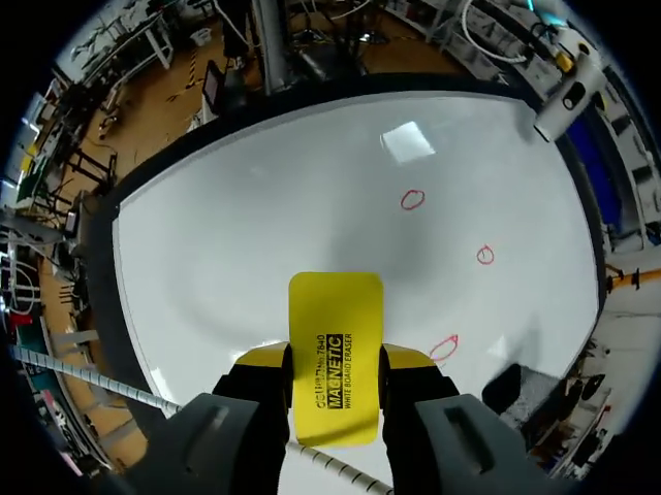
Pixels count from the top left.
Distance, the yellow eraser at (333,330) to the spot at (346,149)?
194 millimeters.
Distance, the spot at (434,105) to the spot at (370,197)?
194 millimeters.
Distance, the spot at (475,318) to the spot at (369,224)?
161 millimeters.
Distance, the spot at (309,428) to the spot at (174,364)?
200 millimeters.
